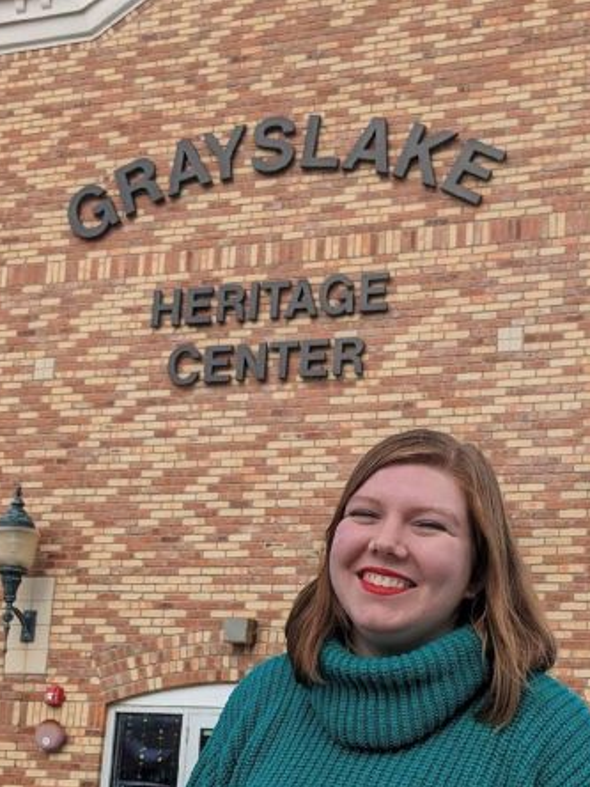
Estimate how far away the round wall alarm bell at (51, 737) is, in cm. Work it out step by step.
Edge pixels: (50, 719), (50, 755)
True span ≈ 25.7 cm
Span in the image = 755 - 719 = 36 px
Focal length ≈ 1420 px
Depth = focal length * true span / span in the image = 1420 * 25.7 / 36 = 1013.7 cm
